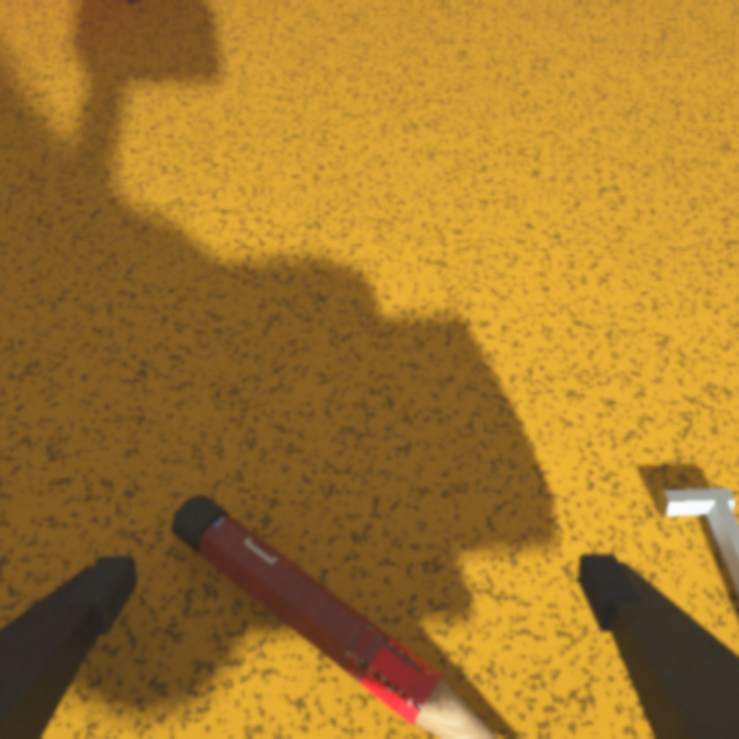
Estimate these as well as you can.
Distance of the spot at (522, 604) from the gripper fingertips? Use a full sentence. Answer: The gap from the gripper tips to the spot at (522, 604) is around 1.5 in.
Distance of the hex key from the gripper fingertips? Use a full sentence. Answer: The gap from the gripper tips to the hex key is around 3.3 in.
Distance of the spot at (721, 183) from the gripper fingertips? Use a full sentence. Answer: The gap from the gripper tips to the spot at (721, 183) is around 8.2 in.
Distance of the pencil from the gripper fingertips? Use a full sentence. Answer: The gap from the gripper tips to the pencil is around 0.5 in.
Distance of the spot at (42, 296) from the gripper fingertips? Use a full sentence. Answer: The gap from the gripper tips to the spot at (42, 296) is around 5.2 in.
